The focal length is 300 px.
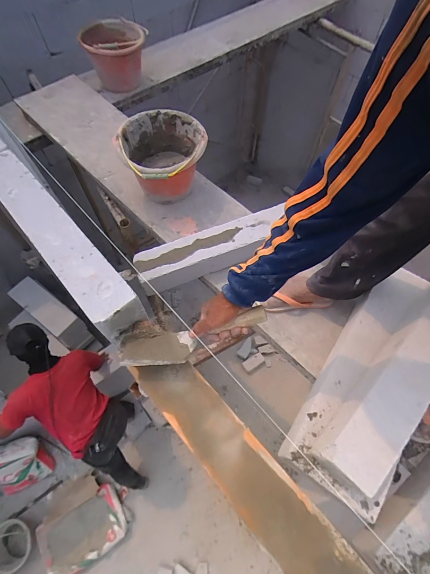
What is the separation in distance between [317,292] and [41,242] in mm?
703

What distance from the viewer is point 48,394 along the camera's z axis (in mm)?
1571

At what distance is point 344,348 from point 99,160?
3.662 feet

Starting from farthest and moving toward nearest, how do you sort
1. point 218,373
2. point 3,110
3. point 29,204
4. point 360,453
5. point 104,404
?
point 218,373 → point 104,404 → point 3,110 → point 29,204 → point 360,453

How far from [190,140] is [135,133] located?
19.4cm

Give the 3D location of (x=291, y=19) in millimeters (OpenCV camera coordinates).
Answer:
(536, -1865, 2084)

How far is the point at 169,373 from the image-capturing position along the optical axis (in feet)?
2.06

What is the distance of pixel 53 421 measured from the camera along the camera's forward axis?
1.56 m

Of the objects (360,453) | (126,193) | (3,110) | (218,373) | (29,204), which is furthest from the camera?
(218,373)

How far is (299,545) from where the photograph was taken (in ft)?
1.63

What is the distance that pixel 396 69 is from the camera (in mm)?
215

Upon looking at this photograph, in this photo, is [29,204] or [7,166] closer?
[29,204]

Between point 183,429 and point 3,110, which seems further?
point 3,110

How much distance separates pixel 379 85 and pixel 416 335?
0.58 metres

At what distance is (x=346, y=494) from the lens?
603mm

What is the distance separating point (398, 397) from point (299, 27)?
8.549ft

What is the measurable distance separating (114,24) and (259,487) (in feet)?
6.15

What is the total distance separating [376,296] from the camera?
807mm

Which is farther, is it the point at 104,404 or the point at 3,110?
the point at 104,404

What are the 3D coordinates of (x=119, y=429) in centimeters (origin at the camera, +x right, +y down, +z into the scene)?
(-55.9, 83.3, 174.8)

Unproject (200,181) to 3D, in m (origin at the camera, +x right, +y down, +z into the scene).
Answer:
(-0.056, -0.418, 1.183)

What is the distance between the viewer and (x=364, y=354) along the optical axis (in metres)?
0.73

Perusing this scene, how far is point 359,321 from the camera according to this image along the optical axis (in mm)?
780
